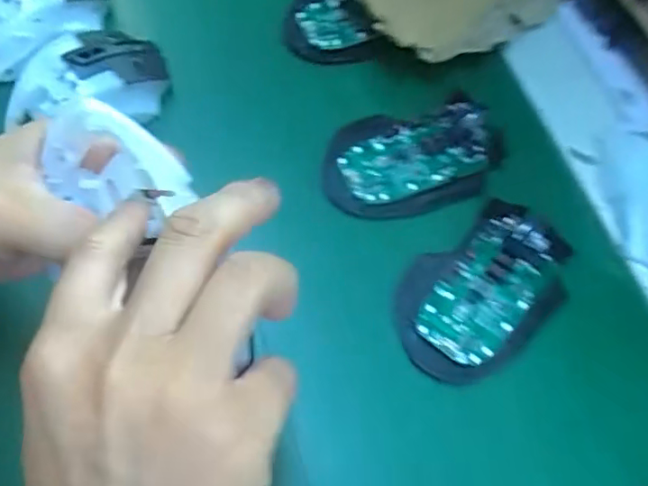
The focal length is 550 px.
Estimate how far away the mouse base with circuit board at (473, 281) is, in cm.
30.8
